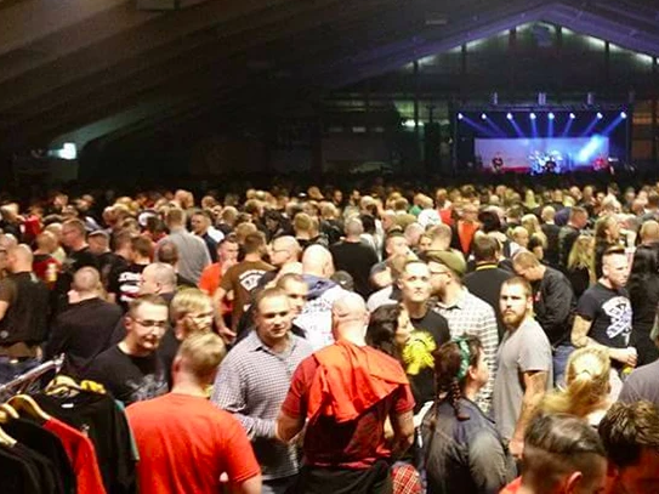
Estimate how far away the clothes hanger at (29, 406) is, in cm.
370.9
